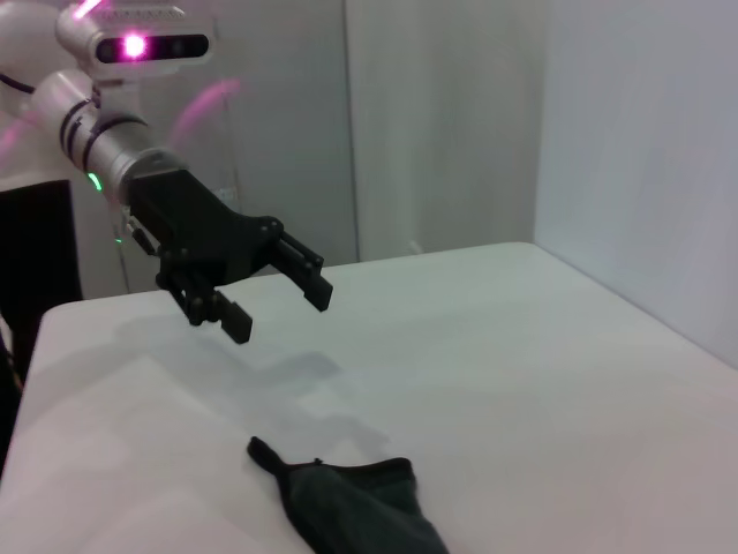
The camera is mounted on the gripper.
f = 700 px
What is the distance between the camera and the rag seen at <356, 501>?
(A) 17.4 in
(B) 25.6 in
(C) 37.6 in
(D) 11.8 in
(A) 17.4 in
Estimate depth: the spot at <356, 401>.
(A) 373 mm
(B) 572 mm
(B) 572 mm
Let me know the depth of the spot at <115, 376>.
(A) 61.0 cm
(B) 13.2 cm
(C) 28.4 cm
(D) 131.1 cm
(A) 61.0 cm
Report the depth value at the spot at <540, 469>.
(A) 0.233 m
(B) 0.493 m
(B) 0.493 m
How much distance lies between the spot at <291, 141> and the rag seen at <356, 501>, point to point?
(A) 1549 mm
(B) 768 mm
(A) 1549 mm
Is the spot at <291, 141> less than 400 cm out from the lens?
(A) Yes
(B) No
(A) Yes
